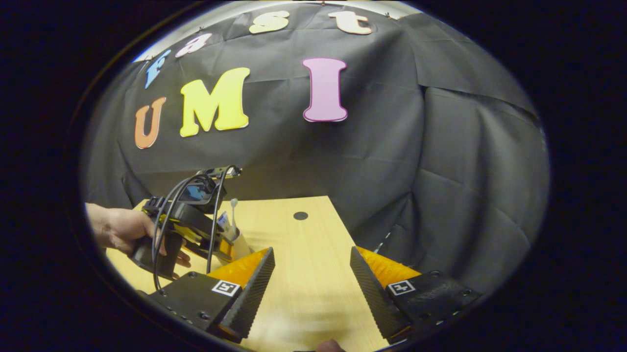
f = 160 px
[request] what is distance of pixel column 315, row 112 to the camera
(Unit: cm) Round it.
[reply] 54 cm
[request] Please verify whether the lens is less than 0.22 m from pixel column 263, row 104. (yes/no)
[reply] no
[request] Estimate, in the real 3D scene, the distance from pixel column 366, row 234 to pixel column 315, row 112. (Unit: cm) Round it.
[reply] 78 cm
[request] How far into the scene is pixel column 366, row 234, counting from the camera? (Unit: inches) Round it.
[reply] 33 in
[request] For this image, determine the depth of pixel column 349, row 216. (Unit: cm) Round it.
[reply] 78 cm
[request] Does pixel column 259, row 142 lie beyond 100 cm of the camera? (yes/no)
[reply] no
